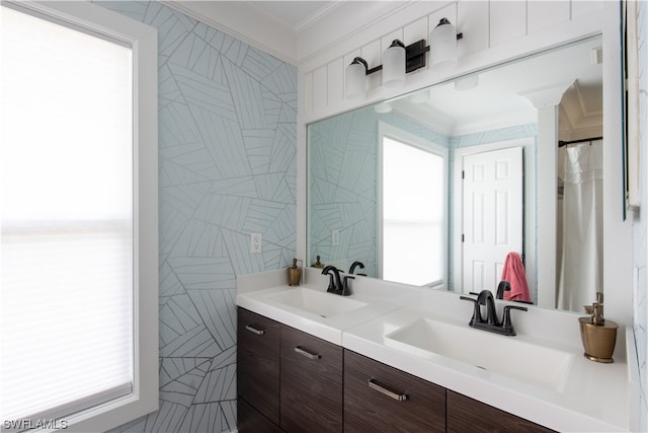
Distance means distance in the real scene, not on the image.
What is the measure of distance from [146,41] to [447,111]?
4.69 feet

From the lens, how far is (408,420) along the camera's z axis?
0.98 meters

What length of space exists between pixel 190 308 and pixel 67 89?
1.11 meters

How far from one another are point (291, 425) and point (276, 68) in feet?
6.51

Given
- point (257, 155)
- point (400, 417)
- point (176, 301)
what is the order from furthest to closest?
point (257, 155) → point (176, 301) → point (400, 417)

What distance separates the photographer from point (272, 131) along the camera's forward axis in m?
1.95

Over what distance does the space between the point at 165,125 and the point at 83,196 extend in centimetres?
48

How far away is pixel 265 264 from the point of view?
6.31 ft

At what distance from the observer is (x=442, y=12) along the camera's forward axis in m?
1.39

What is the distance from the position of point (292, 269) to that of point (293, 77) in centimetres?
127

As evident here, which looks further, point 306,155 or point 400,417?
point 306,155

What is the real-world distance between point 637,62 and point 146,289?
71.3 inches

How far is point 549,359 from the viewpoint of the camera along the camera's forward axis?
1032mm

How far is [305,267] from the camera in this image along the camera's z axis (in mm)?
2061

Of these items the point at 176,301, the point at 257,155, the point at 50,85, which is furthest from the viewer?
the point at 257,155

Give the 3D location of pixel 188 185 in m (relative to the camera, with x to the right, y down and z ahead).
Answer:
(-0.70, -0.16, 1.59)

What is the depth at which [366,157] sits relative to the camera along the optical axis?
181 centimetres

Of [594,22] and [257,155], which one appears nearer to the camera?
[594,22]

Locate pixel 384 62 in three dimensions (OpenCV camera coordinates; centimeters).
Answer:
(30, -75, 150)

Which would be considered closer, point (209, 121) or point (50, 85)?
point (50, 85)

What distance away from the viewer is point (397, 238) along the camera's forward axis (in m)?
1.69

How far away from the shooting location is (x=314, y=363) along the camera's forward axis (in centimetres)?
130

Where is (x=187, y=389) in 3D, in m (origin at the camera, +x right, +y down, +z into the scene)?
(-0.70, 0.89, 1.58)
